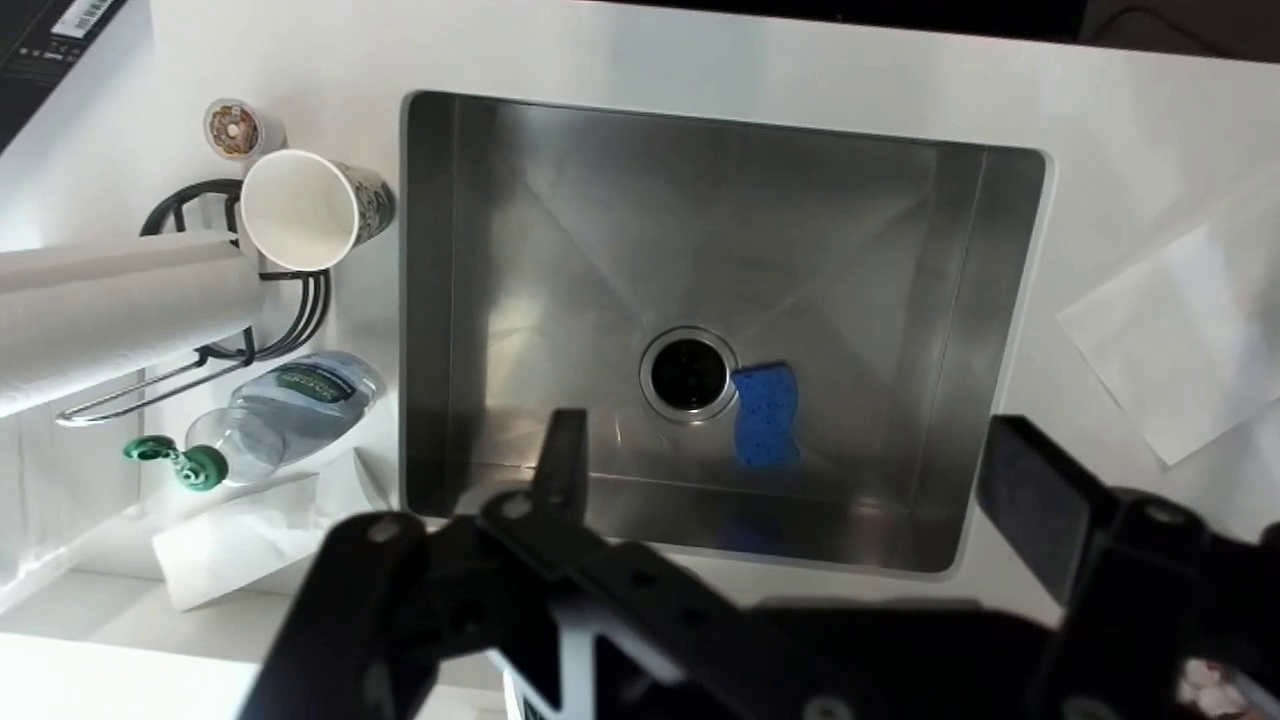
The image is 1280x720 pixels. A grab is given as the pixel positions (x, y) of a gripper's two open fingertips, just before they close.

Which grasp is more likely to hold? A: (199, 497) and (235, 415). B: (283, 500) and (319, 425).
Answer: A

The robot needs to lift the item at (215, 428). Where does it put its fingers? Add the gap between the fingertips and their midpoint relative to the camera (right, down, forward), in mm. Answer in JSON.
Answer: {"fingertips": [[170, 400], [232, 500]], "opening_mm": 80, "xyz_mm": [-304, 60, 506]}

